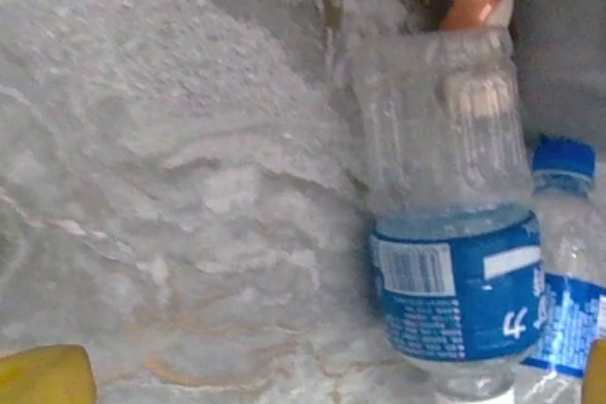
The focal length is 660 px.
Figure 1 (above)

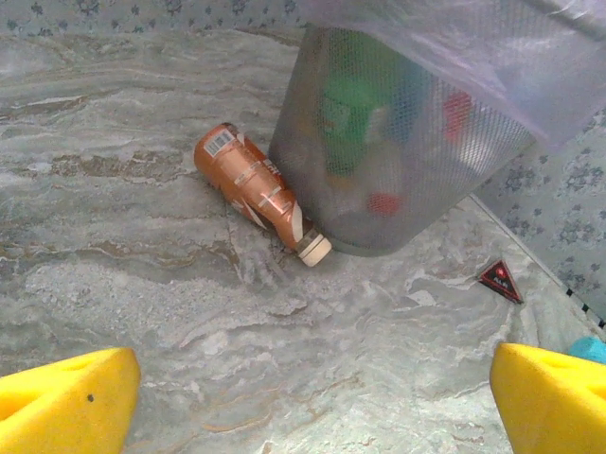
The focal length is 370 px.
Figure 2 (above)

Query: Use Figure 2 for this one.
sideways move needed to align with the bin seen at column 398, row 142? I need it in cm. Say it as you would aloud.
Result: Right: seven centimetres.
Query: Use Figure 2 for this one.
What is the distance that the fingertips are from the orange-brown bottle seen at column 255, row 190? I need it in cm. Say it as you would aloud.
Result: Twenty-seven centimetres.
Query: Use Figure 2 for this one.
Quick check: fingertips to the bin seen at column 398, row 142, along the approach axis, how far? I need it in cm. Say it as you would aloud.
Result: Twenty-three centimetres.
